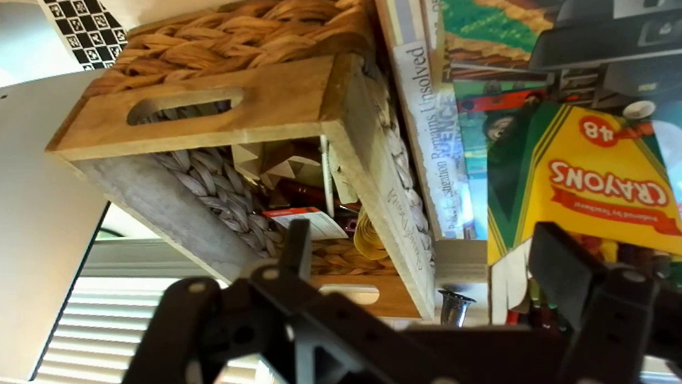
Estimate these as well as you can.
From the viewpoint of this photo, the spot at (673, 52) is 199 millimeters away.
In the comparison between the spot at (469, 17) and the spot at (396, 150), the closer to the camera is the spot at (469, 17).
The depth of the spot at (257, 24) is 248 millimeters.
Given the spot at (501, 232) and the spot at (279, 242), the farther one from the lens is the spot at (279, 242).
